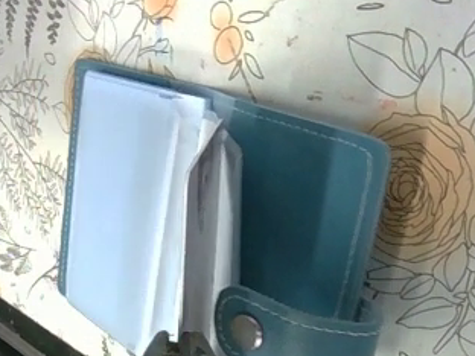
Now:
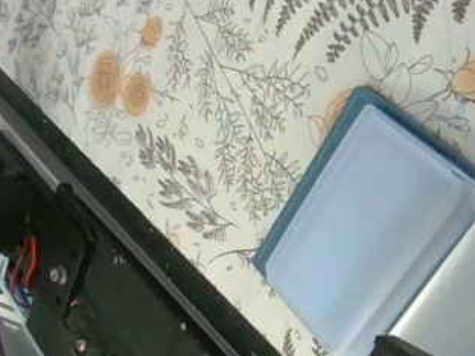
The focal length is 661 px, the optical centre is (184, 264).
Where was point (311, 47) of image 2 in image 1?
[36, 38]
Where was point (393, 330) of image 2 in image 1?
[167, 292]
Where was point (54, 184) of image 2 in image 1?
out of view
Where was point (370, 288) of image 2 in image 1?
[136, 255]
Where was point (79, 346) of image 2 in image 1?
out of view
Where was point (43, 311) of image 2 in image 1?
out of view
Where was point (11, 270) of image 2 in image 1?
out of view
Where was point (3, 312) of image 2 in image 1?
out of view
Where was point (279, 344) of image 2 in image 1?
out of view
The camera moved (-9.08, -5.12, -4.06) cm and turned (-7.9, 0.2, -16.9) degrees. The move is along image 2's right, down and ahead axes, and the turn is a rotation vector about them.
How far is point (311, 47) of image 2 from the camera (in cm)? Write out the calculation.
Match in image 1: (36, 38)
Lens distortion: small
Corrected for the turn = (36, 38) rotated by (7.9, -0.2, 16.9) degrees = (115, -105)
Disparity in x = 115 - 311 = -196 px
Pixels from centre = 115 - 184 = -69 px
Depth = (focal length * move right - pixels from centre * move ahead) / disparity = (661 * (-9.08) - (-69) * (-4.06)) / (-196) = (-6001.88 - 280.14) / (-196) = -6282.02 / (-196) = 32.1 cm
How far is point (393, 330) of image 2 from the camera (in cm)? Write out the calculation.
Match in image 1: (167, 292)
Lens distortion: small
Corrected for the turn = (167, 292) rotated by (7.9, -0.2, 16.9) degrees = (171, 195)
Disparity in x = 171 - 393 = -222 px
Pixels from centre = 171 - 184 = -13 px
Depth = (focal length * move right - pixels from centre * move ahead) / disparity = (661 * (-9.08) - (-13) * (-4.06)) / (-222) = (-6001.88 - 52.78) / (-222) = -6054.66 / (-222) = 27.3 cm
